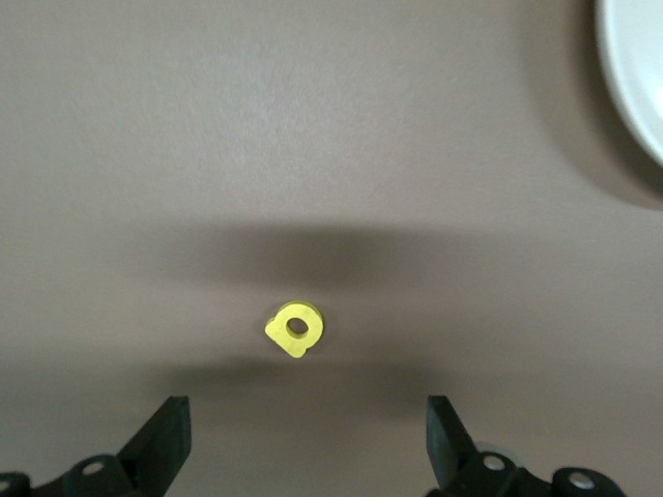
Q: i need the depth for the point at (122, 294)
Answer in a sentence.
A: The point at (122, 294) sits 0.196 meters from the camera.
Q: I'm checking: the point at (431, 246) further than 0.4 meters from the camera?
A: No.
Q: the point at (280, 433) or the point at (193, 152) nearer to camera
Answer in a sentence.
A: Weighing the point at (280, 433) against the point at (193, 152) for camera distance, the nearer is the point at (193, 152).
